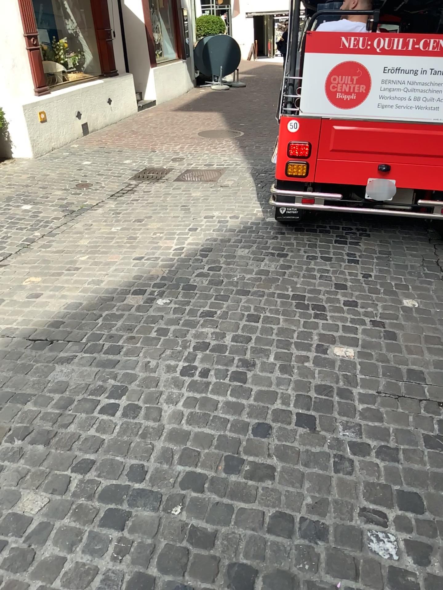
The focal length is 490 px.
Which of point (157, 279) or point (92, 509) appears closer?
point (92, 509)

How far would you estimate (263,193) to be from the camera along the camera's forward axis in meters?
4.53

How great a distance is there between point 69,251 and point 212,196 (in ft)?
4.99

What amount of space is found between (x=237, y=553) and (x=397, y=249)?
2.67m

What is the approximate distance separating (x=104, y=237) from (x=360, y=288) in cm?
207

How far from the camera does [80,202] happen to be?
16.2ft

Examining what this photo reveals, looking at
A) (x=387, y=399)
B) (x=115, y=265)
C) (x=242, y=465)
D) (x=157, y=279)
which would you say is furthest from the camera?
(x=115, y=265)

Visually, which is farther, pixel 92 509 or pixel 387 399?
pixel 387 399

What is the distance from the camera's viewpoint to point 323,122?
10.8 ft

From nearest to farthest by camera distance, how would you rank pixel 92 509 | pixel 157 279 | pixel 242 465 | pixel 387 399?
pixel 92 509 → pixel 242 465 → pixel 387 399 → pixel 157 279

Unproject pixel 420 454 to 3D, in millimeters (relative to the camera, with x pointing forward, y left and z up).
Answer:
(1873, -761, -632)

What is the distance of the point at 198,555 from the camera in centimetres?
152

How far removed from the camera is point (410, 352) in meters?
2.46

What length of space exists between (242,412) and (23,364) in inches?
45.3

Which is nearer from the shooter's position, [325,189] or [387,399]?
[387,399]

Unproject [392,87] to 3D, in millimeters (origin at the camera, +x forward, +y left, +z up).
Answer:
(3109, -1087, 1274)

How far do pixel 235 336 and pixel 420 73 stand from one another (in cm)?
202

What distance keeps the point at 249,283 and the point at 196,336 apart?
67cm

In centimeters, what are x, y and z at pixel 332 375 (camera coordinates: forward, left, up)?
(230, -52, -41)

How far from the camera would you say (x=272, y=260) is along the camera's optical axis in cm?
341

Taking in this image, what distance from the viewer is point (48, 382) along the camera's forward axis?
2.30 meters

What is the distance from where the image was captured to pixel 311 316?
277 centimetres

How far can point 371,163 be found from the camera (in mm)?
3350
